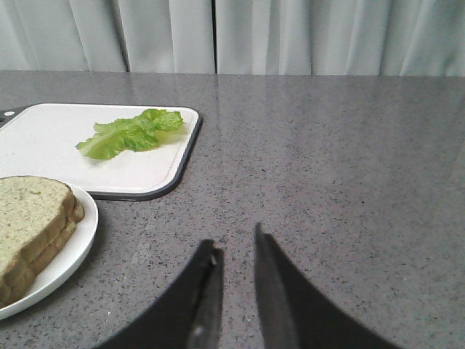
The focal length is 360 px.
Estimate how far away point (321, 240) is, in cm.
36.1
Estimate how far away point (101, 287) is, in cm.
31.9
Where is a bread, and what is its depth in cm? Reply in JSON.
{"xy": [41, 211], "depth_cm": 34.4}
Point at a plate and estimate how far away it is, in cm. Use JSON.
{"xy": [75, 251], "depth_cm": 34.7}
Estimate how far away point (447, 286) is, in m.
0.313
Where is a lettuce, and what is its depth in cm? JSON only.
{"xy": [118, 136], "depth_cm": 50.5}
